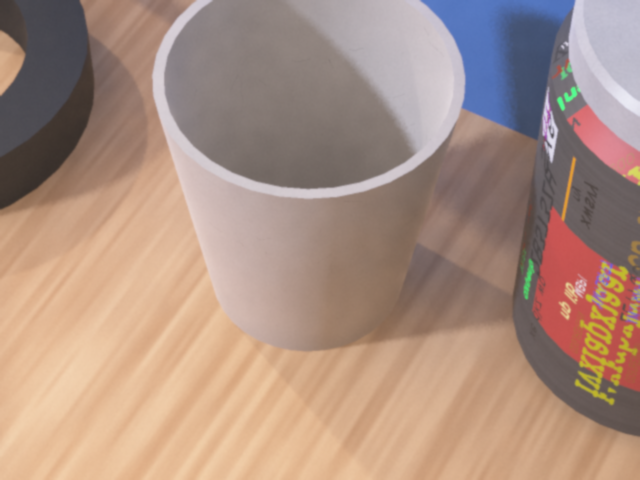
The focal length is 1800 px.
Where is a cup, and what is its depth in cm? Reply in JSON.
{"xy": [308, 131], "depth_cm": 55.0}
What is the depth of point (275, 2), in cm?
51.4
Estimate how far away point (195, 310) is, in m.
0.547
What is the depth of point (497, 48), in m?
0.567
